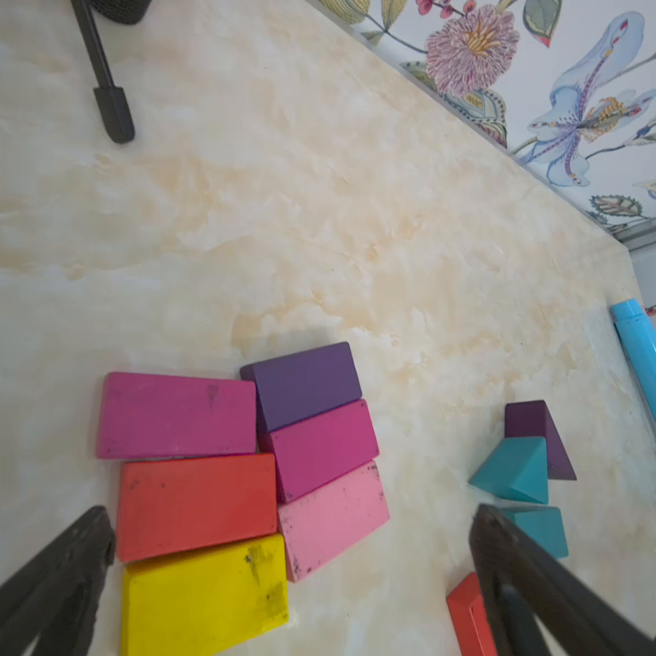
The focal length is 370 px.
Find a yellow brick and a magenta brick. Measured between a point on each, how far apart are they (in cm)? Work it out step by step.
Yellow brick: pixel (209, 597), depth ≈ 13.3 cm
Magenta brick: pixel (165, 415), depth ≈ 14.1 cm
Difference in the image plane ≈ 6.3 cm
Depth difference = 14.1 − 13.3 = 0.8 cm
Total distance = √(difference in the image plane² + depth difference²) = √(6.3² + 0.8²) = 6.4 cm
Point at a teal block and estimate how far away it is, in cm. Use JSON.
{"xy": [512, 474], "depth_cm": 23.0}
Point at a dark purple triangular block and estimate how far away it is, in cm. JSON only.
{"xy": [526, 417], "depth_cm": 27.0}
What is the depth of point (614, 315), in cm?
46.3
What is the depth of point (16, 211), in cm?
14.4
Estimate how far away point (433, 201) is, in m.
0.31
